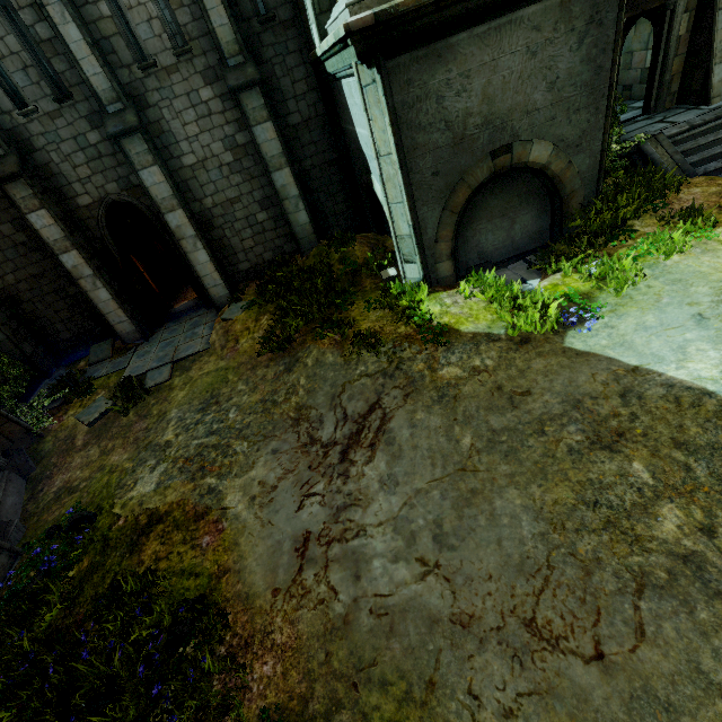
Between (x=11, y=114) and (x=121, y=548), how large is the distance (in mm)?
10898

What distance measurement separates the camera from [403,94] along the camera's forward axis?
628 cm

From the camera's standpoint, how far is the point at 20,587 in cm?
575

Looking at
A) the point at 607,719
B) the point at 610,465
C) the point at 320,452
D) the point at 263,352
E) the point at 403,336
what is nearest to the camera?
the point at 607,719

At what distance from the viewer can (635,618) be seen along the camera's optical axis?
3502mm

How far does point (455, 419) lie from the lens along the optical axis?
5891 millimetres

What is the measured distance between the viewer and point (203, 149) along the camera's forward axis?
10219 mm

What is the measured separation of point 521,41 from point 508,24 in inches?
14.7

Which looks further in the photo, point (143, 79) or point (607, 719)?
point (143, 79)

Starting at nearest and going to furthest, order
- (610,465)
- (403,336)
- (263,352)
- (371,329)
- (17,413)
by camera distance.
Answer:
(610,465) < (403,336) < (371,329) < (263,352) < (17,413)

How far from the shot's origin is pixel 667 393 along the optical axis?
4945 millimetres

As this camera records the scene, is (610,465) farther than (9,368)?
No

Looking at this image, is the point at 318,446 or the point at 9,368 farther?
the point at 9,368

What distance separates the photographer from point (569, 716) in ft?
10.5

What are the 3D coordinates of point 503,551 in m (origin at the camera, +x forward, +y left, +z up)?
(4.27, -1.69, -2.25)

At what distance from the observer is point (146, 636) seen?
15.3 ft

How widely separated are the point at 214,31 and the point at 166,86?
1.87 m

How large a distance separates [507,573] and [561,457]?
1.74 m

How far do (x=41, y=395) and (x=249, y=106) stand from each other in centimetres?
1010

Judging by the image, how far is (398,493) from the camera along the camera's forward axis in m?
5.21

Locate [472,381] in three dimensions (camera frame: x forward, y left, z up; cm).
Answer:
(617, -190, -36)

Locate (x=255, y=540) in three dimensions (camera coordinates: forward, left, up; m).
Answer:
(5.30, 1.55, -2.64)

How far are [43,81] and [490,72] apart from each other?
10.5 m
